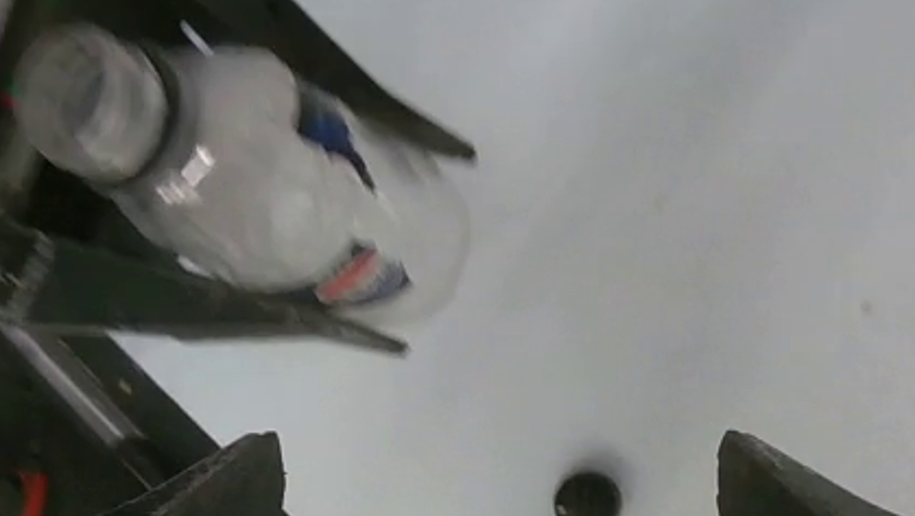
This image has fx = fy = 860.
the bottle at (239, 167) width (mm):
52
